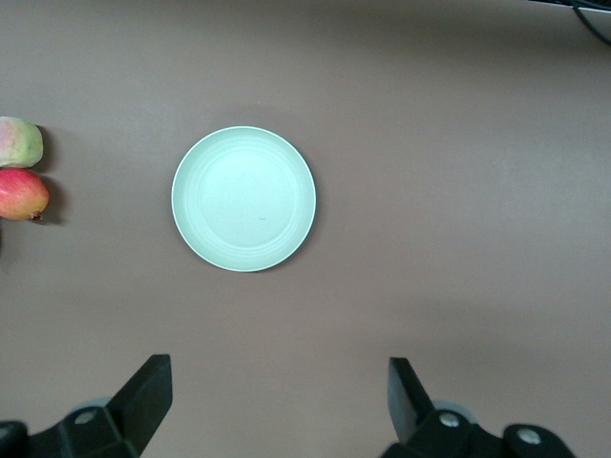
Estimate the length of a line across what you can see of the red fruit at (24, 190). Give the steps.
Actual size: about 7.7 cm
Edge pixels: (24, 169), (24, 218)
Size in the image = 218 - 169 = 49 px
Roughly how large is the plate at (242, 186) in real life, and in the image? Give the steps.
Actual size: about 22.9 cm
Edge pixels: (243, 126), (243, 271)
Size in the image = 271 - 126 = 145 px
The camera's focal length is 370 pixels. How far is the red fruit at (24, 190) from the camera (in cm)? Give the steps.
Distance from the camera = focal length * actual size / size in the image = 370 * 7.7 / 49 = 58.1 cm
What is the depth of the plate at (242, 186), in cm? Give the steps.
Distance from the camera = focal length * actual size / size in the image = 370 * 22.9 / 145 = 58.4 cm
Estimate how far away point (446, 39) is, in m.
0.574
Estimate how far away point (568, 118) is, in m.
0.577
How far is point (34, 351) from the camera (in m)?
0.632
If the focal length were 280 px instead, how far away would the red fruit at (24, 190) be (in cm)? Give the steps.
Distance from the camera = focal length * actual size / size in the image = 280 * 7.7 / 49 = 44.0 cm
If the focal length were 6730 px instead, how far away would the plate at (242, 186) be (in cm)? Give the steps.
Distance from the camera = focal length * actual size / size in the image = 6730 * 22.9 / 145 = 1062.9 cm
